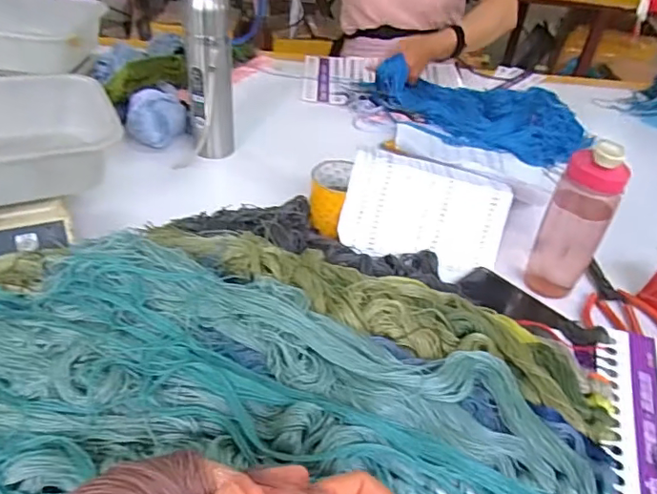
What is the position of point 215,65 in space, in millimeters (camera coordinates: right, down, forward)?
(-157, -251, 763)

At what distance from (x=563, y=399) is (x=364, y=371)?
0.549 ft

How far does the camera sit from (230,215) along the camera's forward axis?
688 millimetres

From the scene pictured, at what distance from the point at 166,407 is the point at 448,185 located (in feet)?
1.43

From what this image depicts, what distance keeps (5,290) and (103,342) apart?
13.6 cm

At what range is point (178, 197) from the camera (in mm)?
781

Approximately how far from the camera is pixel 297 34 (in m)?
2.20

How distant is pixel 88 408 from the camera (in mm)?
387

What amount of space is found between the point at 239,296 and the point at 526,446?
10.44 inches

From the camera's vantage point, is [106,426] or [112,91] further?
[112,91]

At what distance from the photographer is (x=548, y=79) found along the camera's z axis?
1.29 m

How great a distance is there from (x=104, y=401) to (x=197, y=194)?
0.45m

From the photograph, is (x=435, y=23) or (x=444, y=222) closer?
(x=444, y=222)

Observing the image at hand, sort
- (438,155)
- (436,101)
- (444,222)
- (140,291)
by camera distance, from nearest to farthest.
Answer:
(140,291)
(444,222)
(438,155)
(436,101)

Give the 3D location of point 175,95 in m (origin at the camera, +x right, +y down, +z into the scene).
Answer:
(-0.248, -0.246, 0.898)

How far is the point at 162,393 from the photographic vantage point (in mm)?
409

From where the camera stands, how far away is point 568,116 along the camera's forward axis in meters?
1.09

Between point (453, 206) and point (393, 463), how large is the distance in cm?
37.5

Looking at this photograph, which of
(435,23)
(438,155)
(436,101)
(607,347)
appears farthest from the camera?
(435,23)

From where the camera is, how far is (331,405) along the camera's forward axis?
0.41 meters

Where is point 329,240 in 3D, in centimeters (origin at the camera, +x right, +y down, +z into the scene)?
(0.2, -0.7, 66.7)

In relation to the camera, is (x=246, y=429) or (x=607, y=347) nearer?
(x=246, y=429)

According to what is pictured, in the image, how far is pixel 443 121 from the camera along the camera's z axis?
100.8cm
